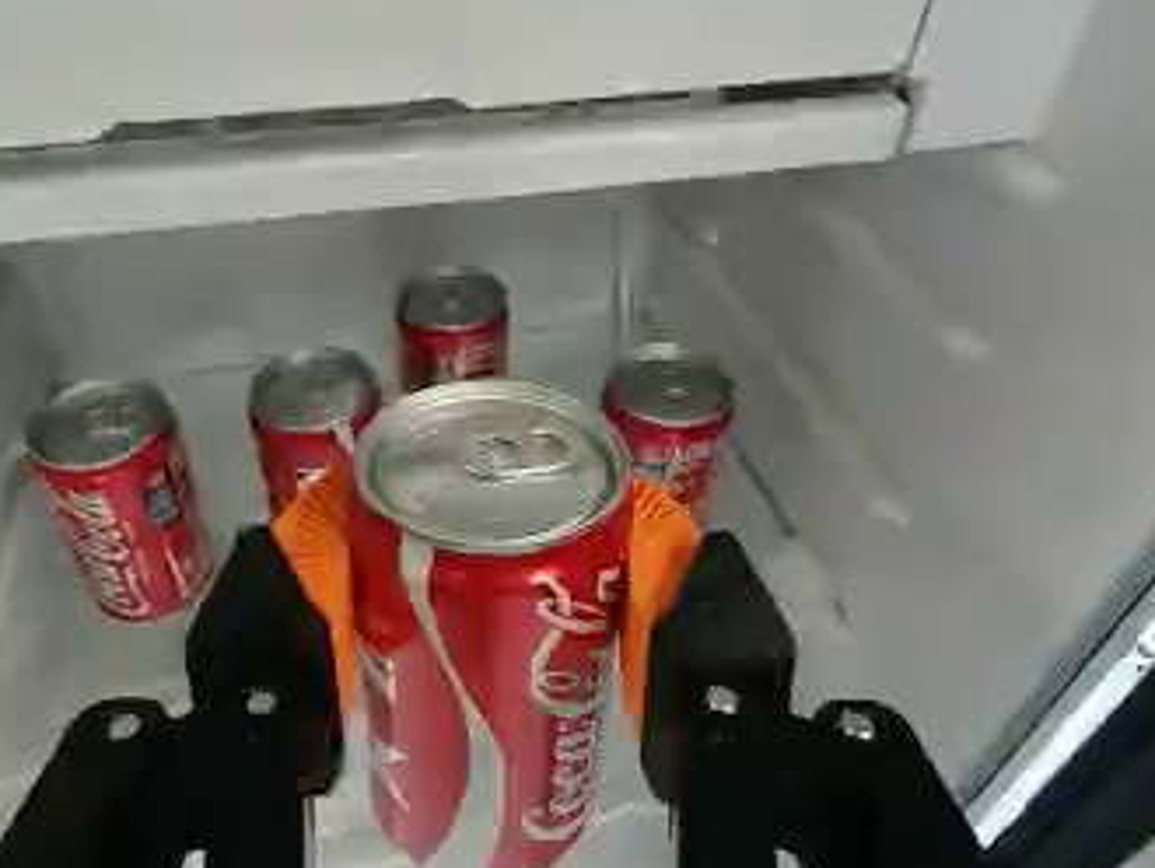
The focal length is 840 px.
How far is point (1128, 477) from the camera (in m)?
0.24
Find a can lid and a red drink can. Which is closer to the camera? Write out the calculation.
Can lid: at (477, 463), depth: about 16.1 cm
Red drink can: at (453, 313), depth: about 40.8 cm
Depths: 16.1 < 40.8
Answer: can lid
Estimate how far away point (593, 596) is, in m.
0.15
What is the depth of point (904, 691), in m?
0.36
